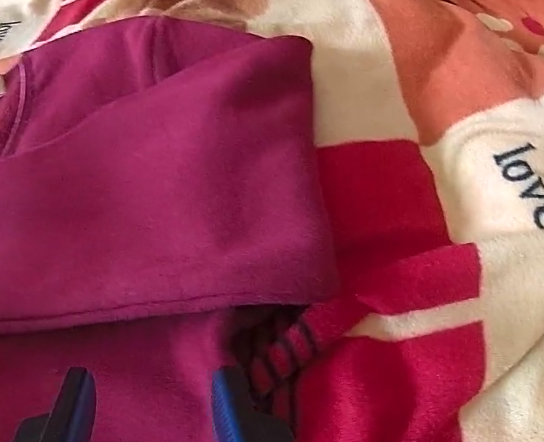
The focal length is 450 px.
| farther one between the surface at (111, 58) and the surface at (521, 258) | the surface at (111, 58) |
| more remote of the patterned blanket near (518, 82) and the surface at (278, 377) | the patterned blanket near (518, 82) |
| the surface at (65, 196)-the surface at (176, 309) closer to camera | the surface at (176, 309) |
| dist the patterned blanket near (518, 82) to the surface at (156, 195) | 21.9 centimetres |
| the surface at (418, 422) depth value | 14.7 centimetres |
| the surface at (156, 195) depth value | 18.9 centimetres |
| d(the surface at (278, 377), the surface at (521, 258)) | 11.7 centimetres |
